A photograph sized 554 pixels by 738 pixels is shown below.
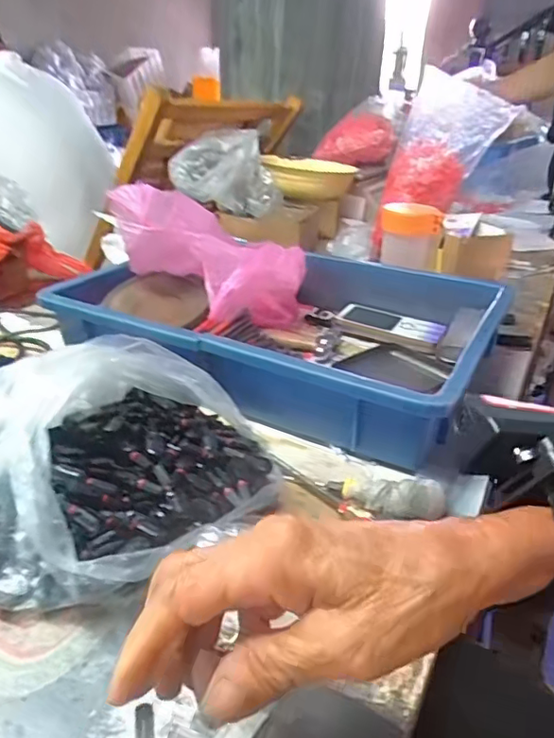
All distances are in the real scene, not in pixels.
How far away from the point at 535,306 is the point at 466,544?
2.104 ft

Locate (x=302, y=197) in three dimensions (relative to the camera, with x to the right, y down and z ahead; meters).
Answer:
(0.046, -0.312, 1.023)

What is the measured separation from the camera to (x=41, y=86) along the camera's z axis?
1.411 m

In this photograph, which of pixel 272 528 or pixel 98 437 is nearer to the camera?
pixel 272 528

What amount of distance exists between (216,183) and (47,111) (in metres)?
0.794

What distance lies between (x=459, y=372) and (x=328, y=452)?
0.125 m

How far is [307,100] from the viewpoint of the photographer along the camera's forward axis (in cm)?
150.2

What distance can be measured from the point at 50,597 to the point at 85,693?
5.8 centimetres

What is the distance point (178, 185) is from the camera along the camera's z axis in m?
0.884

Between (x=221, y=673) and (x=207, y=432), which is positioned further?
(x=207, y=432)

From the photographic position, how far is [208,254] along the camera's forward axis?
1.791 feet

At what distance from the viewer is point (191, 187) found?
0.880 m

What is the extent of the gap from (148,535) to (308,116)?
1469 millimetres

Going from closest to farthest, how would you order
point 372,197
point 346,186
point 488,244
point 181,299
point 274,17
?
point 181,299 → point 488,244 → point 346,186 → point 372,197 → point 274,17

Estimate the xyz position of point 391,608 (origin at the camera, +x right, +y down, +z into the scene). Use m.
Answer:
(0.037, 0.077, 0.180)

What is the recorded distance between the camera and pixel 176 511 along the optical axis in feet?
1.227

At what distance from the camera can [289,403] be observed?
47.5cm

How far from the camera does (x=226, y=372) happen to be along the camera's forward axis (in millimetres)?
487

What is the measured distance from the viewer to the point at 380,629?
0.583ft

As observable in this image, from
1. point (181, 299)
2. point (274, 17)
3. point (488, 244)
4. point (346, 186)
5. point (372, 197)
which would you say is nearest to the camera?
point (181, 299)

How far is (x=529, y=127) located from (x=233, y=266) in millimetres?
1343

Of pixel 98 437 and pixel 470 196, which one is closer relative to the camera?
pixel 98 437

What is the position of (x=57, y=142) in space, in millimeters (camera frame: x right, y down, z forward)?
(-565, -583, 1442)
